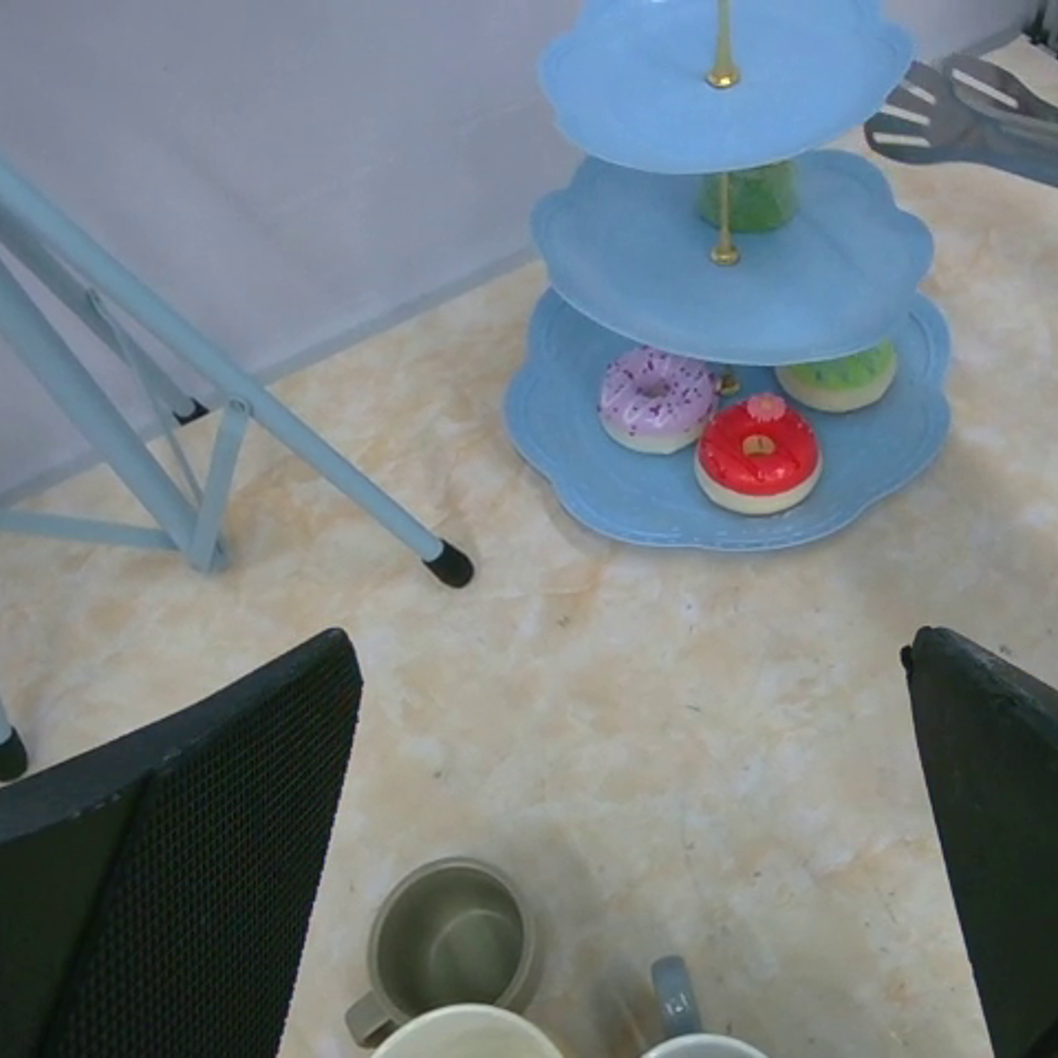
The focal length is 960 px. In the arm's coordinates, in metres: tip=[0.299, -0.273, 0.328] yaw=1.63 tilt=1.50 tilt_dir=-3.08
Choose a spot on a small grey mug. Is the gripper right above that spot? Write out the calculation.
Small grey mug: pixel (450, 953)
Spot straight below the gripper: (702, 990)
Error right in the picture: about -0.109 m
Error up in the picture: about 0.022 m
Picture right, in the arm's axes = (cos(yaw), sin(yaw)) = (cos(1.63), sin(1.63)) = (-0.059, 0.998)
Picture up, in the arm's axes = (-sin(yaw), cos(yaw)) = (-0.998, -0.059)
Move = error right * picture right + error up * picture up = -0.109 * (-0.059, 0.998) + 0.022 * (-0.998, -0.059) = (-0.016, -0.110) m
Goal = tip + move = (0.299, -0.273) + (-0.016, -0.110) = (0.283, -0.383) m
Distance to move = sqrt((-0.016)^2 + (-0.110)^2) = 0.111 m
Lined up (within 0.02 m)? 0.111 >= 0.02, so no
